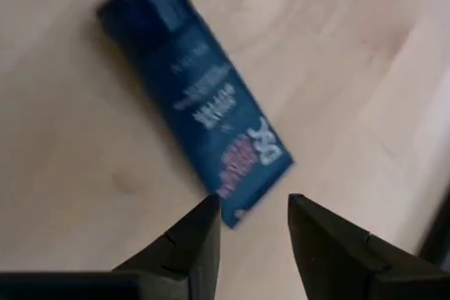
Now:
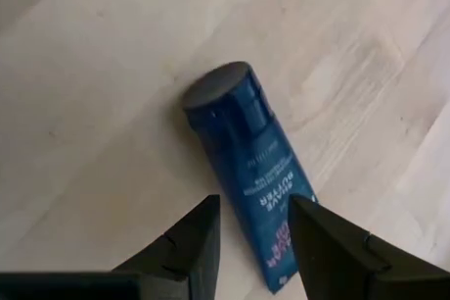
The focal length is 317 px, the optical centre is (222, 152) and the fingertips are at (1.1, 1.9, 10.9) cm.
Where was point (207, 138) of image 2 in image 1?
[126, 42]
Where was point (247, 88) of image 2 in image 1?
out of view
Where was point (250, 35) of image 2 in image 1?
out of view
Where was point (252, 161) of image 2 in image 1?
[176, 66]
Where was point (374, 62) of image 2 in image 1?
out of view
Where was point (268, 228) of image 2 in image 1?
[210, 151]
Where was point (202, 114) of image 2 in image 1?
[112, 14]
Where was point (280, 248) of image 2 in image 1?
[230, 175]
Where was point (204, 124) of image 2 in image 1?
[119, 26]
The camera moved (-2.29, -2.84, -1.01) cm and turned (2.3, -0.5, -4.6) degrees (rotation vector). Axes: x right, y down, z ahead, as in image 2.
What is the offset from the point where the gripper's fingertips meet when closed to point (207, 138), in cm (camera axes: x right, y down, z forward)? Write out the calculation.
Same point in image 1: (126, 42)
Lens distortion: small
Without the rotation = (126, 42) rotated by (-2.3, 0.5, 4.6) degrees = (139, 49)
Disparity in y = 49 - 138 = -89 px
Pixels from centre = 49 - 152 = -103 px
Depth = (focal length * move down - pixels from centre * move ahead) / disparity = (317 * (-2.84) - (-103) * (-1.01)) / (-89) = (-900.28 - 104.03) / (-89) = -1004.31 / (-89) = 11.3 cm
Right of the camera = (x - centre x) * depth / focal length = (207 - 222) * 11.3 / 317 = -0.5 cm
Down from the camera = (y - centre y) * depth / focal length = (138 - 152) * 11.3 / 317 = -0.5 cm
From the fingertips = (right, down, depth) - fingertips = (-0.5, -0.5, 11.3) - (1.1, 1.9, 10.9) = (-1.6, -2.4, 0.4) cm
Would closing now pinch that exact spot? no
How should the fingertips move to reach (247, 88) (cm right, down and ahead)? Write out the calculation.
Same point in image 1: out of view, so can't triangulate
Estimated depth: about 10.7 cm
Right of the camera = (x - centre x) * depth / focal length = (247 - 222) * 10.7 / 317 = 0.8 cm
Down from the camera = (y - centre y) * depth / focal length = (88 - 152) * 10.7 / 317 = -2.2 cm
From the fingertips = (right, down, depth) - fingertips = (0.8, -2.2, 10.7) - (1.1, 1.9, 10.9) = (-0.3, -4.1, -0.2) cm
Would closing now pinch that exact spot? no
